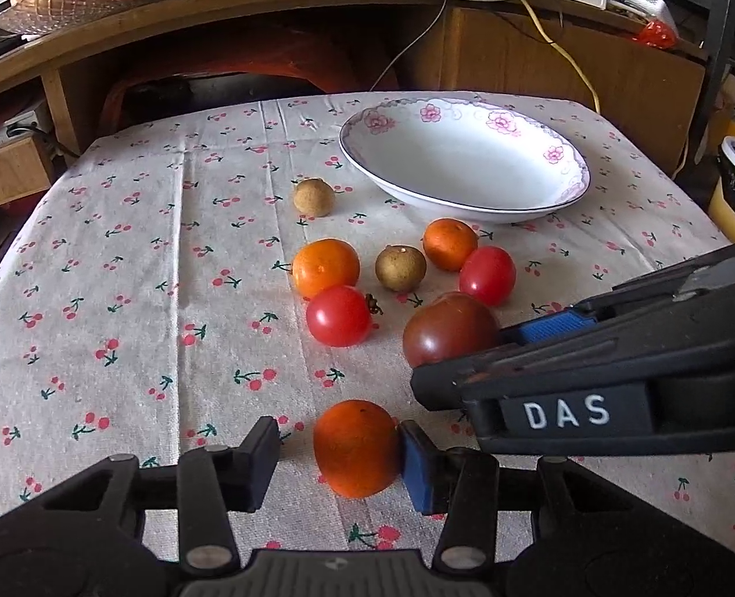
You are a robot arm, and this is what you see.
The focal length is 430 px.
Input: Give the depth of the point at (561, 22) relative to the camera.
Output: about 37 cm
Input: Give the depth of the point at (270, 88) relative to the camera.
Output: about 44 cm
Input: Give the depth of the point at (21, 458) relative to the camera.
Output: about 14 cm
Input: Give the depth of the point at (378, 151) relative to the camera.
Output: about 32 cm
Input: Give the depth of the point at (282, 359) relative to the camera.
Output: about 19 cm
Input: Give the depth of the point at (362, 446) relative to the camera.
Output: about 13 cm
